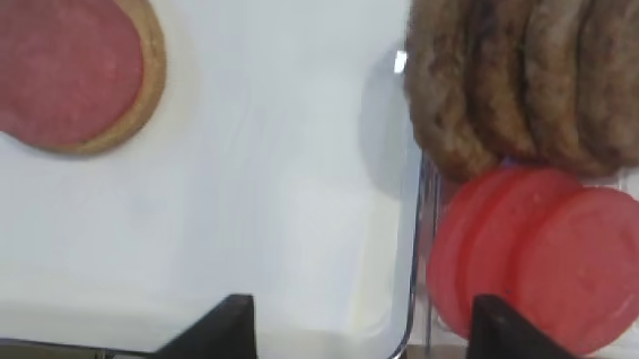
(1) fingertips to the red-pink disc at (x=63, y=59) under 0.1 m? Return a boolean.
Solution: false
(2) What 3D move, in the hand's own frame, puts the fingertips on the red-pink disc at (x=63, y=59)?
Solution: left by 0.141 m, up by 0.043 m, forward by 0.170 m
